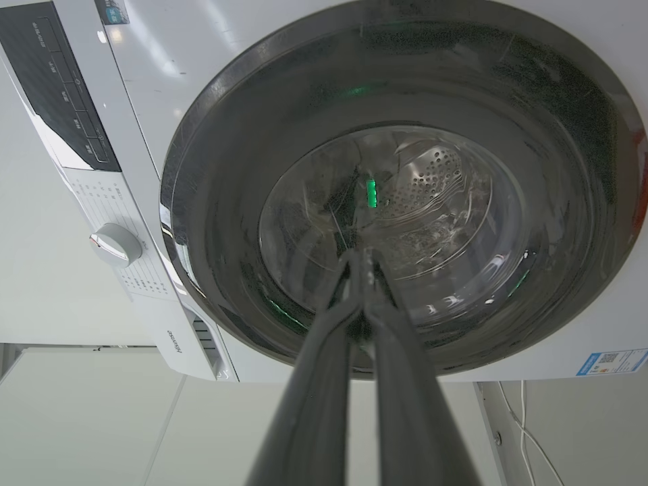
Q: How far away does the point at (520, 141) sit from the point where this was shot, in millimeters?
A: 275
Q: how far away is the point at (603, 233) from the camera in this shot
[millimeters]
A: 309
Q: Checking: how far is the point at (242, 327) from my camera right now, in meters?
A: 0.449
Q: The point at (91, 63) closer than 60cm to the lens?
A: Yes.
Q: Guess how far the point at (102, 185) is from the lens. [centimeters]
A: 41.9
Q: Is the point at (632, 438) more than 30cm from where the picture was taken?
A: Yes.
